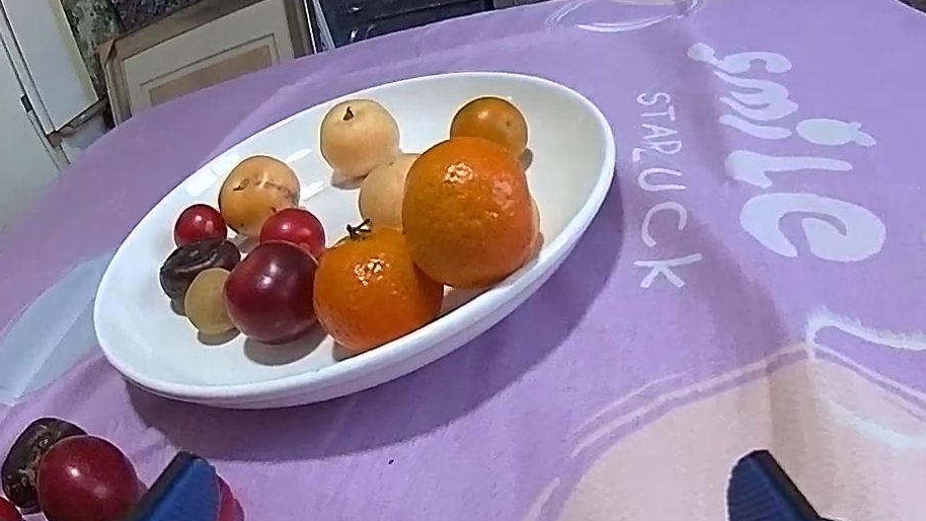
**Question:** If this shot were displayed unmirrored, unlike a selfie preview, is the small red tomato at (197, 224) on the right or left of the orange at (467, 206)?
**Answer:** Left

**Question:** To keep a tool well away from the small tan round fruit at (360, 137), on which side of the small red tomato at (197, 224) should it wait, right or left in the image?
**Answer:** Left

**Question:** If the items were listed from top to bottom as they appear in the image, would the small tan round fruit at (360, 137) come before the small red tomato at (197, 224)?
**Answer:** Yes

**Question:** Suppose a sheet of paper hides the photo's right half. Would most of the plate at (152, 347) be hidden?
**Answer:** No

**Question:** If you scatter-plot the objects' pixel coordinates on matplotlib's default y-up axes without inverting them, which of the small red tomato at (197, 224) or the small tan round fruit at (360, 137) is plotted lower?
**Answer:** The small tan round fruit

